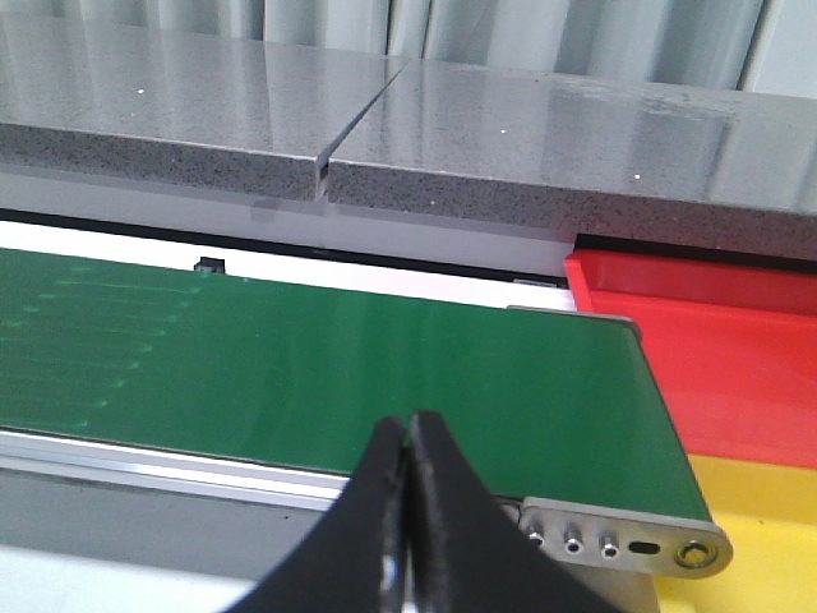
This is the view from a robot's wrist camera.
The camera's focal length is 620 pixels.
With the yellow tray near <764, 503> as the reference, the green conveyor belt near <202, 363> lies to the left in the picture.
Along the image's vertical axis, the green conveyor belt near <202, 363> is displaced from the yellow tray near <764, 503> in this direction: up.
